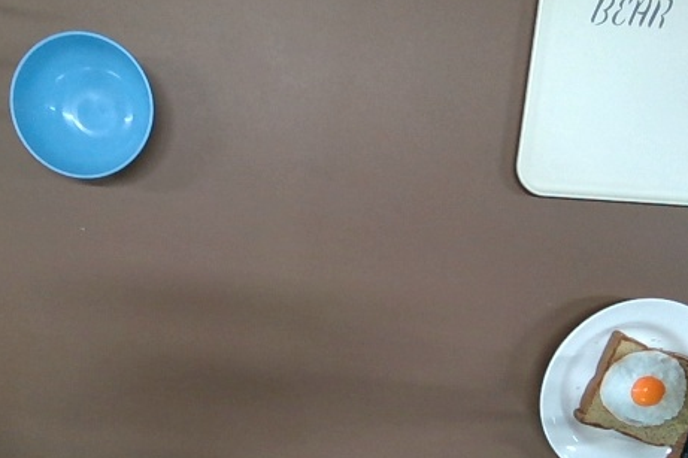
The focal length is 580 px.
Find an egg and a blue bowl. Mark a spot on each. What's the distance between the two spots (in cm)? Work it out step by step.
Egg: pixel (643, 385), depth: about 61.5 cm
Blue bowl: pixel (79, 97), depth: about 57.7 cm
Difference in the image plane: about 66.1 cm
Depth difference = 61.5 - 57.7 = 3.8 cm
Straight-line distance = sqrt(difference in the image plane^2 + depth difference^2) = sqrt(66.1^2 + 3.8^2) = 66.2 cm
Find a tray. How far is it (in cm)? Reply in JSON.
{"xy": [640, 112], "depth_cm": 61.1}
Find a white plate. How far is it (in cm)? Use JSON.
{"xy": [603, 455], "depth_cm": 67.2}
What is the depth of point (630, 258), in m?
0.647
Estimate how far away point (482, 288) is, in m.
0.649
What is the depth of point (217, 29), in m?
0.582
